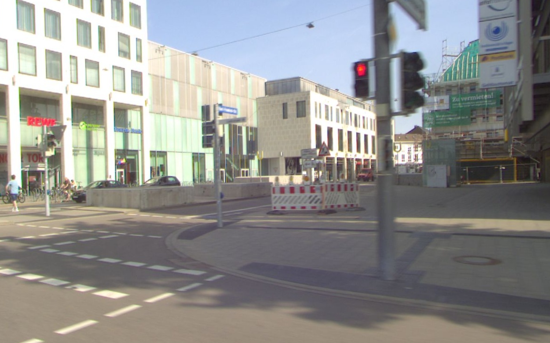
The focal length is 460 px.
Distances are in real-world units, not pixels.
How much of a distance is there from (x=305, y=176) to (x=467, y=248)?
56.8 m

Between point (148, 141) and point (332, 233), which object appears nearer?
point (332, 233)

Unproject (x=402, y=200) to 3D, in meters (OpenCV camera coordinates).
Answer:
(6.77, 1.52, 25.10)

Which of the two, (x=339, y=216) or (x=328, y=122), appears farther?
(x=328, y=122)

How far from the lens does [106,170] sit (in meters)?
45.4

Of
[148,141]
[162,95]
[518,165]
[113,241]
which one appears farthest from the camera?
[518,165]

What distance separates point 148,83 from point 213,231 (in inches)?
1626

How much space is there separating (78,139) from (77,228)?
35.3 meters

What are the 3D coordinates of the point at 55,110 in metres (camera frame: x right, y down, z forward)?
(-21.56, -5.76, 43.61)

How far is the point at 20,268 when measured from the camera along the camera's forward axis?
779cm

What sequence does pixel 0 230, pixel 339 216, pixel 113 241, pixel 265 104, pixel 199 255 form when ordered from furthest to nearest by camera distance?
pixel 265 104, pixel 339 216, pixel 0 230, pixel 113 241, pixel 199 255

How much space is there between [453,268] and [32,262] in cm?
759

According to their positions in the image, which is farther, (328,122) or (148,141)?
(328,122)

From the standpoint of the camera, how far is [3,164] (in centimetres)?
4273

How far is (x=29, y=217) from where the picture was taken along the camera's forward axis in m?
17.1

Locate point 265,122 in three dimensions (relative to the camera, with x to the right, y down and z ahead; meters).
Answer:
(-1.72, -7.96, 77.00)

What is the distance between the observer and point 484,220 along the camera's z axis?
13.5m

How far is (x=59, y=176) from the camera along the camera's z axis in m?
46.3

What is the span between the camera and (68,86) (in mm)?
41060

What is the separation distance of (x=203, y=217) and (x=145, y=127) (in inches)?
1378

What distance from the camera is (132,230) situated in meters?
13.4

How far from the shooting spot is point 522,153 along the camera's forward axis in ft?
196

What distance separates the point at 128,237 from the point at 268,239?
3.86 meters
